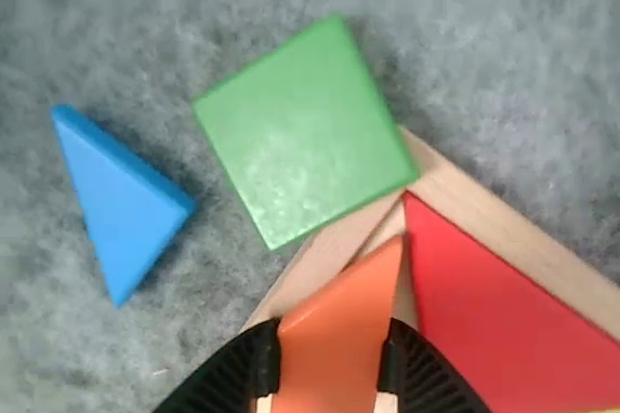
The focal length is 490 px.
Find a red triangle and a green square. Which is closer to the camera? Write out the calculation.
Red triangle: at (532, 357), depth ≈ 12.8 cm
Green square: at (304, 134), depth ≈ 9.8 cm
Comparison: 9.8 < 12.8
Closer to the camera: green square
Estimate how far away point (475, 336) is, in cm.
12.6
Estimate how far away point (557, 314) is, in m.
0.122
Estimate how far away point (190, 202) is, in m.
0.112
